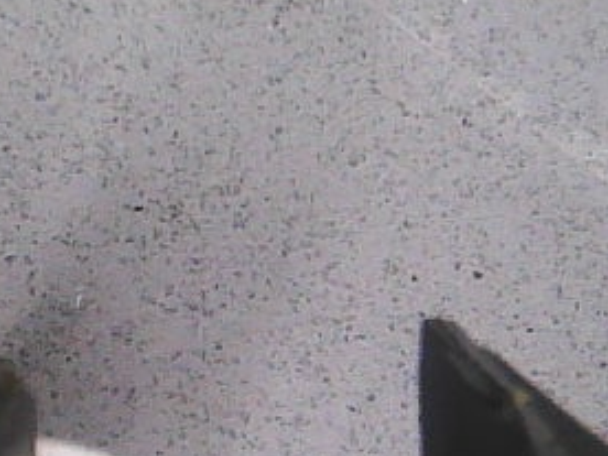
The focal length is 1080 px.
- What's the camera's distance to the spot at pixel (183, 333)? Measure in cm. Answer in a sentence.
- The range from the camera to the spot at pixel (183, 333) is 34.2 centimeters.
- So how far away from us is the spot at pixel (265, 95) in this picture? Measure in cm. Answer in a sentence.
- The camera is separated from the spot at pixel (265, 95) by 37.3 centimeters.
- The spot at pixel (1, 87) — depth? Measure in cm. Answer in a sentence.
- In this image, the depth of the spot at pixel (1, 87) is roughly 35.1 centimeters.
- From where this photo was taken, how far away is the spot at pixel (496, 302)? Measure in cm. Answer in a sentence.
- Judging by eye, the spot at pixel (496, 302) is 37.2 centimeters from the camera.
- What's the range from the camera to the spot at pixel (278, 450)? Measure in cm. Answer in a sentence.
- The spot at pixel (278, 450) has a depth from the camera of 33.9 centimeters.
